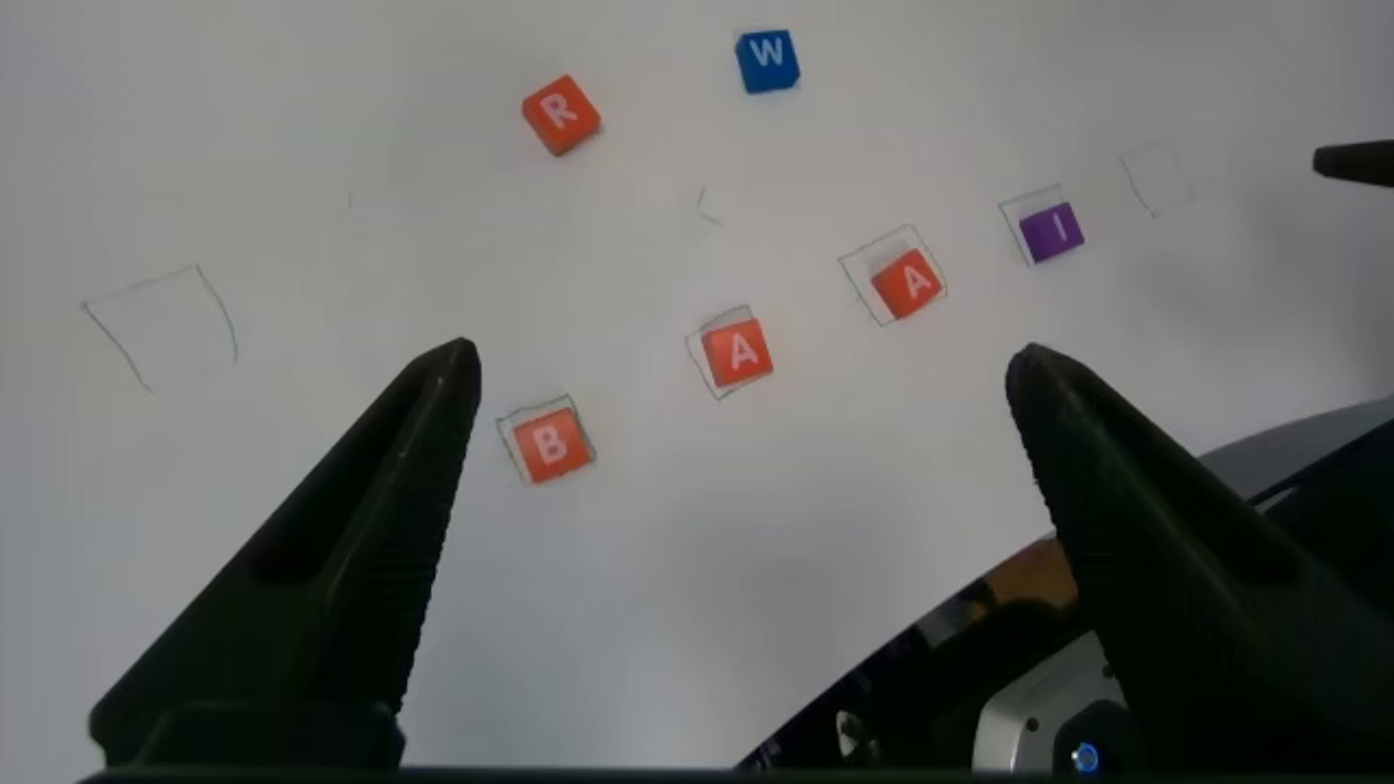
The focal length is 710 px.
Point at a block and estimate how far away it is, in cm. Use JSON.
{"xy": [563, 118], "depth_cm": 36.6}
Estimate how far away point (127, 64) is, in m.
0.332
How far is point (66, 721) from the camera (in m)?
0.298
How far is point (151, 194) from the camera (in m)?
0.328
